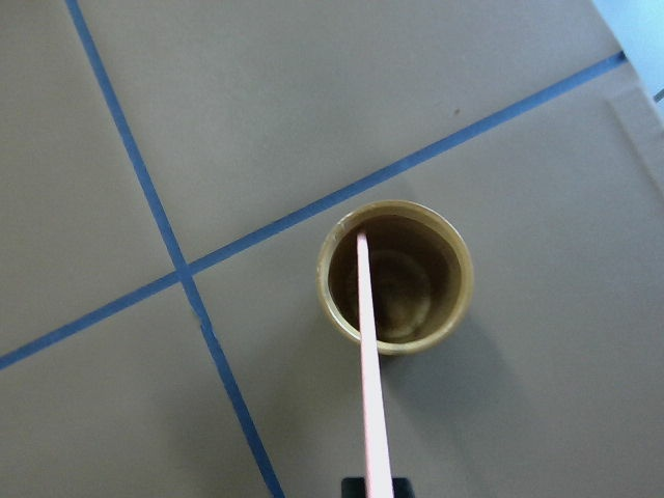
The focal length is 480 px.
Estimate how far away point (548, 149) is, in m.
0.382
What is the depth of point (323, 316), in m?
0.381
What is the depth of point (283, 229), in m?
0.393
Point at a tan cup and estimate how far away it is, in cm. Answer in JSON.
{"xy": [416, 289], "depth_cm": 36.0}
